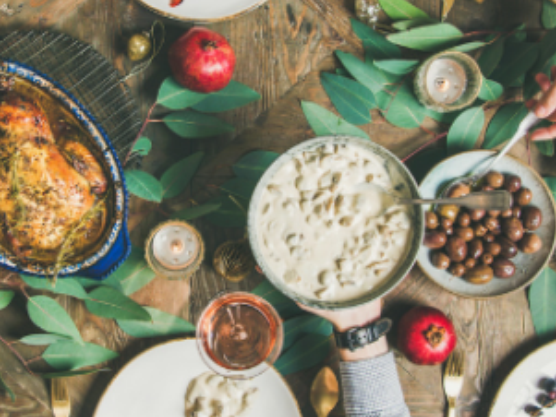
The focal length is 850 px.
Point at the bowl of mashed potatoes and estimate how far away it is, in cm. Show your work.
Pixel: (335, 222)
Edges: (283, 292), (386, 150)
Size in pixels = √((386 - 283)² + (292 - 150)²) = 175 px
Physical size ≈ 19.9 cm
Distance from the camera = focal length · physical size / size in pixels = 850 · 19.9 / 175 = 96.7 cm
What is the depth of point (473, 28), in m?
1.05
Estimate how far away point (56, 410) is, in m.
1.03
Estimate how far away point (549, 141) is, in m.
1.03
